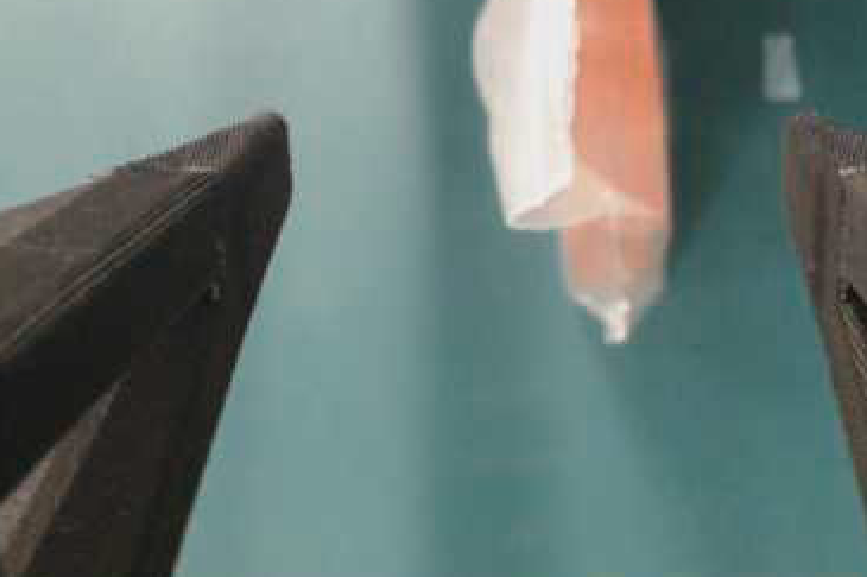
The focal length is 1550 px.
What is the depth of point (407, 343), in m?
0.407
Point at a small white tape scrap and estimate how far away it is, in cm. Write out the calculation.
Position in the image: (777, 48)
Edge pixels: (782, 34), (782, 100)
Size in the image = 100 − 34 = 66 px
Physical size ≈ 1.9 cm
Distance from the camera = focal length × physical size ÷ size in the image = 1550 × 1.9 ÷ 66 = 44.6 cm
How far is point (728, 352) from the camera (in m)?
0.401
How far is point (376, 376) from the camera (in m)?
0.406
